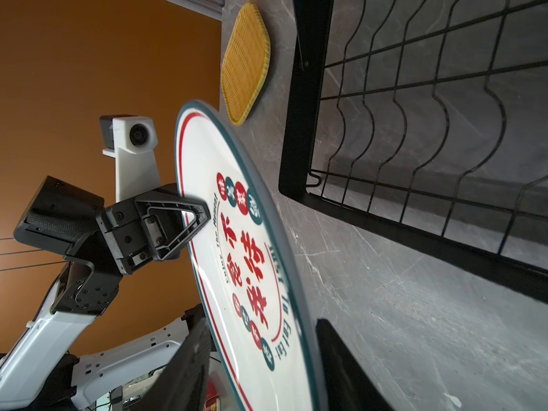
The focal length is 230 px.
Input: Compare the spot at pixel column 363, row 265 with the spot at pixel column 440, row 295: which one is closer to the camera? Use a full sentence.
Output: Comparing the spot at pixel column 363, row 265 with the spot at pixel column 440, row 295, the nearer to the camera is the spot at pixel column 440, row 295.
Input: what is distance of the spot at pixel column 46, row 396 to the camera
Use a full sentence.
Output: The z-distance from the camera to the spot at pixel column 46, row 396 is 349 mm.
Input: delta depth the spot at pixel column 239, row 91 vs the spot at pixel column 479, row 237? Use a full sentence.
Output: Relative to the camera, the spot at pixel column 239, row 91 is deeper than the spot at pixel column 479, row 237 by 337 mm.
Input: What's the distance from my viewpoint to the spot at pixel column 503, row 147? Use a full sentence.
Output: In this image, the depth of the spot at pixel column 503, row 147 is roughly 187 mm.
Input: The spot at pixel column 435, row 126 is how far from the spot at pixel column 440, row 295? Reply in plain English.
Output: Straight-line distance, the spot at pixel column 440, row 295 to the spot at pixel column 435, row 126: 150 mm.
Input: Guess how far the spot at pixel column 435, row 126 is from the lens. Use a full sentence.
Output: Relative to the camera, the spot at pixel column 435, row 126 sits at a depth of 222 mm.
